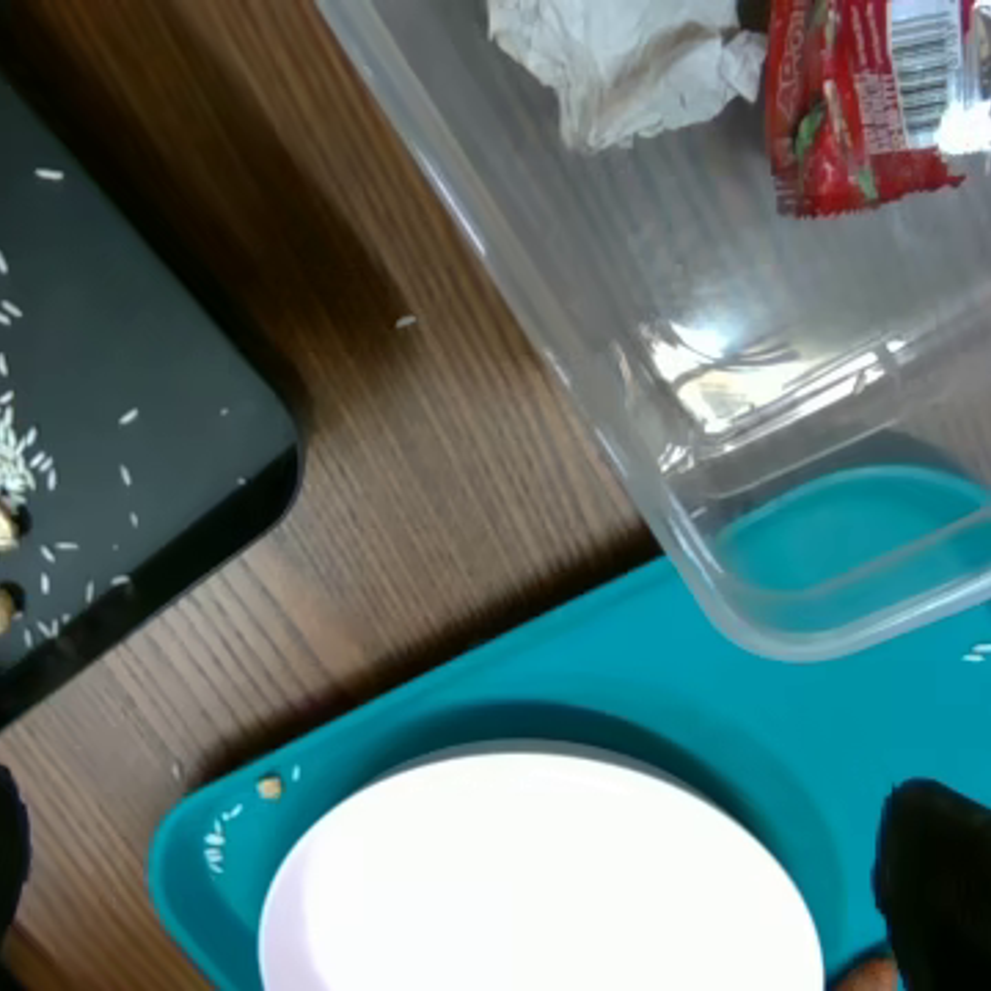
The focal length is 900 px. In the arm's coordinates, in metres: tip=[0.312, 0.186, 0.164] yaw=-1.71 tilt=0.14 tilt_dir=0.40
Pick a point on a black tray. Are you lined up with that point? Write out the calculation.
Black tray: at (116, 345)
Spot straight below the gripper: (495, 419)
Gap right in the picture ≈ -0.110 m
Gap up in the picture ≈ 0.019 m
Picture right, in the arm's axes = (cos(yaw), sin(yaw)) = (cos(-1.71), sin(-1.71)) = (-0.139, -0.990)
Picture up, in the arm's axes = (-sin(yaw), cos(yaw)) = (0.990, -0.139)
Move = gap right × picture right + gap up × picture up = -0.110 × (-0.139, -0.990) + 0.019 × (0.990, -0.139) = (0.034, 0.106) m
Goal = tip + move = (0.312, 0.186) + (0.034, 0.106) = (0.346, 0.292) m
Length of the move = √(0.034² + 0.106²) = 0.111 m
Lined up (within 0.02 m)? 0.111 ≥ 0.02, so no
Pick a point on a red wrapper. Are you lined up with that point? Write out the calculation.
Red wrapper: at (865, 70)
Spot straight below the gripper: (495, 419)
Gap right in the picture ≈ 0.079 m
Gap up in the picture ≈ 0.088 m
Picture right, in the arm's axes = (cos(yaw), sin(yaw)) = (cos(-1.71), sin(-1.71)) = (-0.139, -0.990)
Picture up, in the arm's axes = (-sin(yaw), cos(yaw)) = (0.990, -0.139)
Move = gap right × picture right + gap up × picture up = 0.079 × (-0.139, -0.990) + 0.088 × (0.990, -0.139) = (0.076, -0.090) m
Goal = tip + move = (0.312, 0.186) + (0.076, -0.090) = (0.388, 0.096) m
Length of the move = √(0.076² + (-0.090)²) = 0.118 m
Lined up (within 0.02 m)? 0.118 ≥ 0.02, so no
